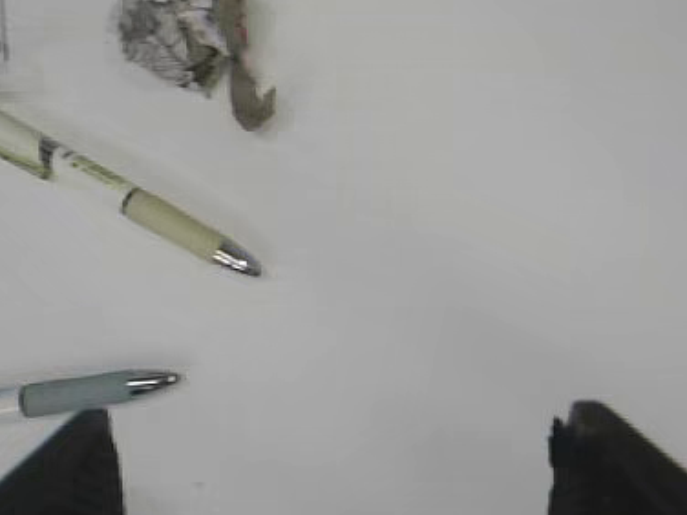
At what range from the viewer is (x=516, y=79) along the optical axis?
0.317 metres

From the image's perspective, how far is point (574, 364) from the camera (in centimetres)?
30.1

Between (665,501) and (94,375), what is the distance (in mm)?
258

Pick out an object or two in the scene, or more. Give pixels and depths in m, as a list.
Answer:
- cream pen (101, 179): 0.324 m

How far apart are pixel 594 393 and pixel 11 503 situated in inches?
9.42

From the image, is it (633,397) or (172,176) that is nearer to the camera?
(633,397)

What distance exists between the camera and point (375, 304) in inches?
12.34

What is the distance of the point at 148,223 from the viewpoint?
12.60 inches

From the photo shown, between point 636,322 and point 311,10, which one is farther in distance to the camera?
point 311,10

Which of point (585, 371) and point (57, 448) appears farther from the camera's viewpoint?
point (585, 371)

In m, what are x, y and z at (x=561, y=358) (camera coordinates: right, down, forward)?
(0.073, 0.034, 0.302)

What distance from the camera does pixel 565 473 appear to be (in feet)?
0.365

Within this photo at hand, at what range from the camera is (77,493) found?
0.099 meters

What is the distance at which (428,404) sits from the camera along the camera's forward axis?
0.306 metres

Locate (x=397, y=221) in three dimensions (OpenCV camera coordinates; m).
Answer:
(0.019, -0.013, 0.316)

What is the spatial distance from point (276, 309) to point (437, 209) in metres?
0.067

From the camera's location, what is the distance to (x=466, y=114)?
1.044 ft

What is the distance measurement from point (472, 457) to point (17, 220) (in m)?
0.187
